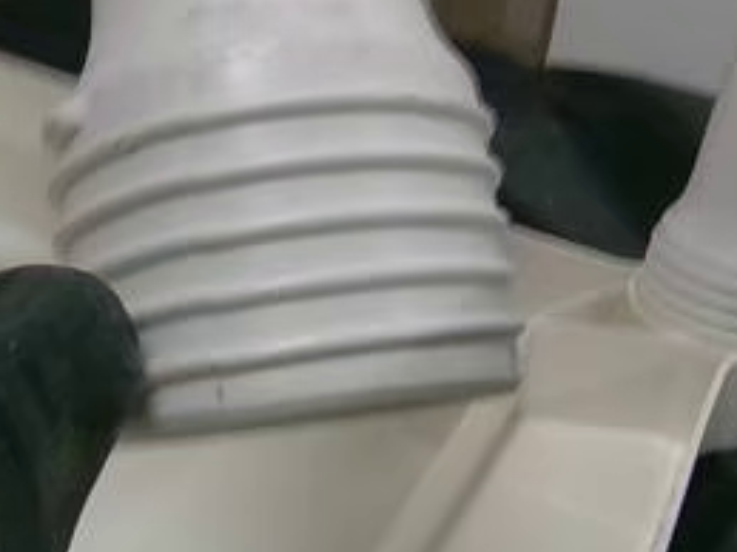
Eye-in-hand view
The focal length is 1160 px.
Which is the more distant of the spot at pixel column 579, row 29 and the spot at pixel column 653, row 385? Reply in plain English. The spot at pixel column 579, row 29 sits farther back.
I'm trying to figure out if the spot at pixel column 177, row 260 or the spot at pixel column 727, row 103 is closer to the camera. Which? Reply in plain English. I'd say the spot at pixel column 177, row 260.
I want to know how far the spot at pixel column 405, row 368 is from the camera. Measure in centimeters. Reply in plain English. Estimated at 9.5 centimeters.
Work out how far the spot at pixel column 727, row 103 is from the spot at pixel column 237, row 135. Measure in centimeters. Reply in plain English. I'd say 24.7 centimeters.
Tell me the distance from the viewpoint to the spot at pixel column 359, row 21. Measure in centimeters. Reply in plain English. Roughly 10.6 centimeters.
Checking: how far is the spot at pixel column 237, row 135 from my camera right now? Measure in centimeters. Reply in plain English. Depth: 9.9 centimeters.
Next, the distance between the spot at pixel column 653, row 385 and the spot at pixel column 359, row 21. Measure in centimeters. Reply in plain English. About 20.4 centimeters.
